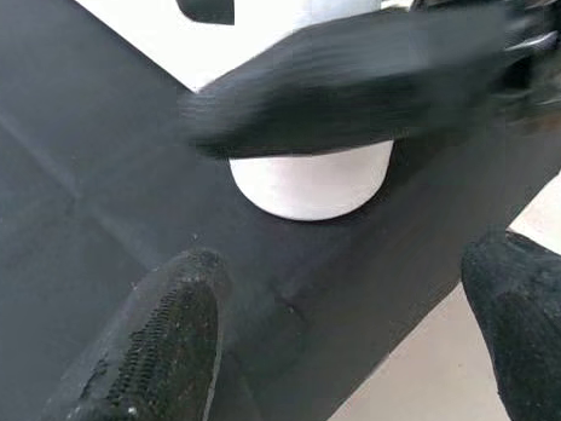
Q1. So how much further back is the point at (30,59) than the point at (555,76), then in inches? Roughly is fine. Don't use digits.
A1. Six inches.

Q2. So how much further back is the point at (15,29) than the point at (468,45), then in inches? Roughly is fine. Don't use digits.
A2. Seven inches.

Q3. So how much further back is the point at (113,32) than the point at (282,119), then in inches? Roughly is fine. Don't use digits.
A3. Seven inches.

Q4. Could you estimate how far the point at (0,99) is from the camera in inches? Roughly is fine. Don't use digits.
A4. Nine inches.

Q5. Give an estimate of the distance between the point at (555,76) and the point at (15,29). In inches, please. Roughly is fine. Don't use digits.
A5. Eleven inches.

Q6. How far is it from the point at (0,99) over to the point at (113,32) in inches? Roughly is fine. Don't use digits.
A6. Three inches.

